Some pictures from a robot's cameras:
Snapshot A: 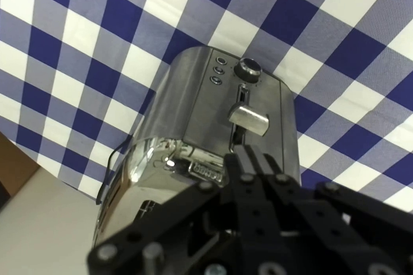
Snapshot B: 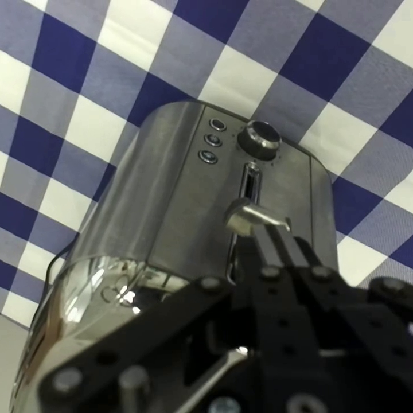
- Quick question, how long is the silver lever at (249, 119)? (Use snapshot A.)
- 3.0 centimetres
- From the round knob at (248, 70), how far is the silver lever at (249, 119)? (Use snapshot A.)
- 8.6 centimetres
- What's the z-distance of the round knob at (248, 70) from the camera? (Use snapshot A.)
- 28.4 centimetres
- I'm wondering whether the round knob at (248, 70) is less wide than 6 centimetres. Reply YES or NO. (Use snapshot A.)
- YES
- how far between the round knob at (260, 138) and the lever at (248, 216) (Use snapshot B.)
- 8.9 centimetres
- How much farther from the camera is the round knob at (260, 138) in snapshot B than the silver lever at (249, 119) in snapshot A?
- 4.5 centimetres
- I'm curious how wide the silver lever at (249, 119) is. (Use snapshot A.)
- 1.6 centimetres
